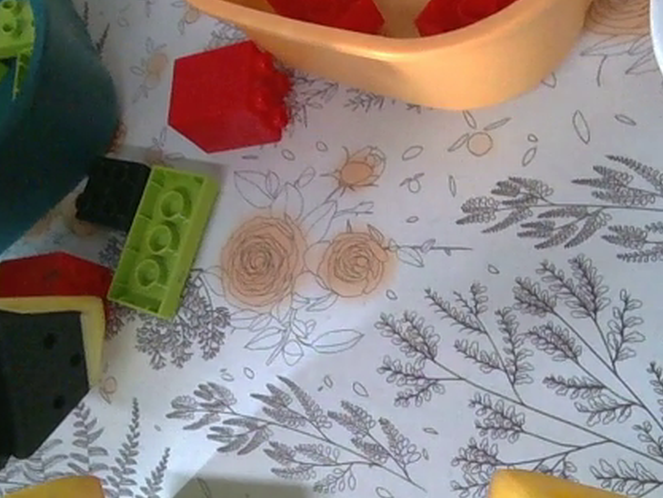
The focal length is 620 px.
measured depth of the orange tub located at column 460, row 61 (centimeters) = 18.8
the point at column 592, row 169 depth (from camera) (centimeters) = 22.0
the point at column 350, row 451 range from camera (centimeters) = 22.4
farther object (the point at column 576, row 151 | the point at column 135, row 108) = point at column 135, row 108
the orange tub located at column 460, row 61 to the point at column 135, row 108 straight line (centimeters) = 18.6
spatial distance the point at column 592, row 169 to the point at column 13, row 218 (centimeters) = 24.7
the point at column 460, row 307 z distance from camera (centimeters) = 22.4
